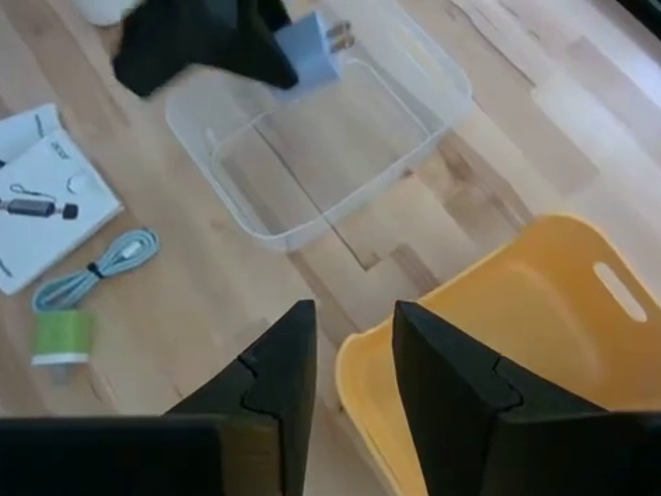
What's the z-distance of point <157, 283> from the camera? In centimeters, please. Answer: I'd say 37.1 centimeters.
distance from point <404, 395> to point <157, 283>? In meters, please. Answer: Somewhere around 0.315 meters.
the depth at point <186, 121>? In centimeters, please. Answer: I'd say 40.9 centimeters.
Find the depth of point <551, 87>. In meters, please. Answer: Point <551, 87> sits about 0.417 meters away.
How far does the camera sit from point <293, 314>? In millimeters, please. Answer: Looks like 96 millimeters.
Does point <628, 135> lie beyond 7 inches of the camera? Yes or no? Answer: Yes
